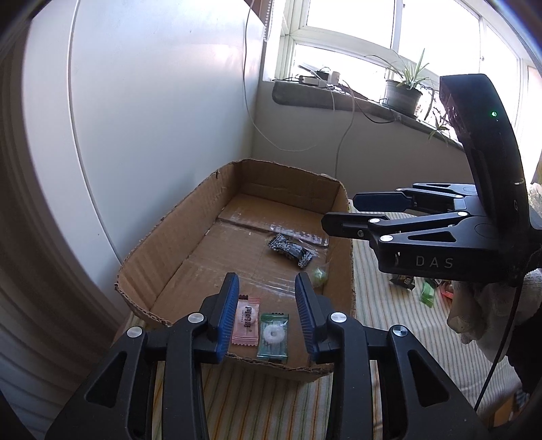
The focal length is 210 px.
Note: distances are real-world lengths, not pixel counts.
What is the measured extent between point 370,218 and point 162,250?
7.07 inches

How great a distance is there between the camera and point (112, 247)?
0.15 m

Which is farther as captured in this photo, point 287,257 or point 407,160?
point 407,160

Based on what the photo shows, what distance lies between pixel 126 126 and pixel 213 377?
22.2 cm

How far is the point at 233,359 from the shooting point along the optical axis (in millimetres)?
101

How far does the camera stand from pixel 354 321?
72 millimetres

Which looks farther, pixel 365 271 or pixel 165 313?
pixel 365 271

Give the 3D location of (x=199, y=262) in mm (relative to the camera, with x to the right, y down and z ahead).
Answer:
(-75, 42, 219)

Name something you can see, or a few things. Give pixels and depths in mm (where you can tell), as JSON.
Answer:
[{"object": "small green candy", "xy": [320, 274], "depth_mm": 208}, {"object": "white ring sweet", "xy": [273, 335]}, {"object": "pink sachet", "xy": [246, 320], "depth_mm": 168}, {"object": "potted plant", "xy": [403, 91], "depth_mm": 487}, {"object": "shallow cardboard box", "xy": [169, 237], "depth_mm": 189}, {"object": "black-wrapped candy", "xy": [291, 252], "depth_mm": 236}]

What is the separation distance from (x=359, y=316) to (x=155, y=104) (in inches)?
12.08

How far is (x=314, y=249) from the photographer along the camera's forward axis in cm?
25.6

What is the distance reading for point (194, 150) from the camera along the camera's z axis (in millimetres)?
287

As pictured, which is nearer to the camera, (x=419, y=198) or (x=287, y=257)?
(x=419, y=198)

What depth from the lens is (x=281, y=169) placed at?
0.30 metres

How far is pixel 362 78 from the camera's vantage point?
1025 mm

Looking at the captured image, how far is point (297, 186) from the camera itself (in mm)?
312

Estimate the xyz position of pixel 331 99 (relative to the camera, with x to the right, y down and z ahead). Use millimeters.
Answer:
(203, -396, 545)

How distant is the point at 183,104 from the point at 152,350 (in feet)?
0.86
